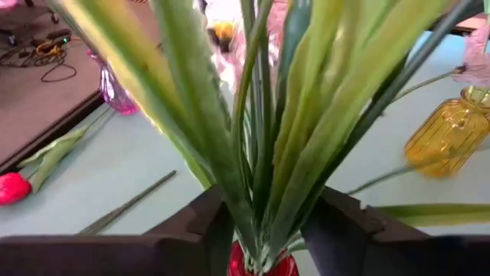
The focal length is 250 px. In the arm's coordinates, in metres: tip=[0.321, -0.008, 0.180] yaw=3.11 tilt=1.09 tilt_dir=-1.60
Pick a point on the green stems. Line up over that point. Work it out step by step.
Green stems: pixel (263, 153)
Spot straight below the gripper: (270, 183)
Offset right in the picture ≈ -0.005 m
Offset up in the picture ≈ -0.007 m (measured in the arm's xy plane; from this camera angle, the point appears above the landing spot)
Picture right, in the arm's axes = (cos(yaw), sin(yaw)) = (cos(3.11), sin(3.11)) = (-1.000, 0.032)
Picture up, in the arm's axes = (-sin(yaw), cos(yaw)) = (-0.032, -1.000)
Move = offset right × picture right + offset up × picture up = -0.005 × (-1.000, 0.032) + (-0.007) × (-0.032, -1.000) = (0.005, 0.007) m
New position = tip + move = (0.321, -0.008) + (0.005, 0.007) = (0.326, -0.001) m
Length of the move = √(0.005² + 0.007²) = 0.009 m
Already lined up (within 0.02 m)? 0.009 < 0.02, so yes
